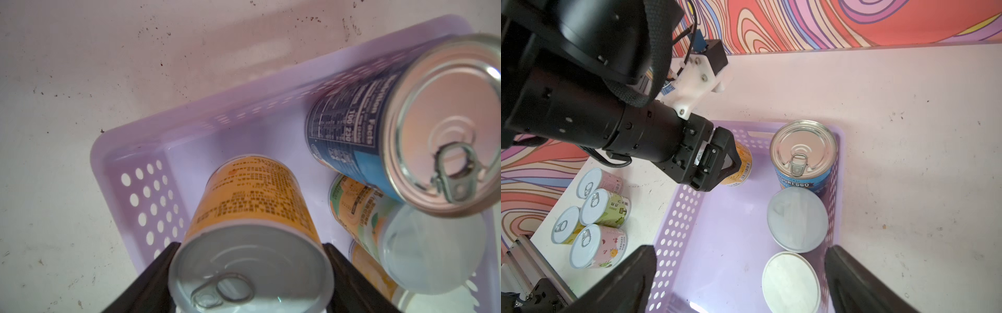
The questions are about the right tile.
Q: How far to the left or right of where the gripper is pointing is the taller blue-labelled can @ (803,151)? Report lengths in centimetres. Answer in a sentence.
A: Taken left-right from the claw, the taller blue-labelled can @ (803,151) is located 8.1 centimetres right.
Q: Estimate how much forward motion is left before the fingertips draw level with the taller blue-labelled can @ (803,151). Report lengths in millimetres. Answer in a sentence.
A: The gripper's remaining advance to be level with the taller blue-labelled can @ (803,151) is 155 millimetres.
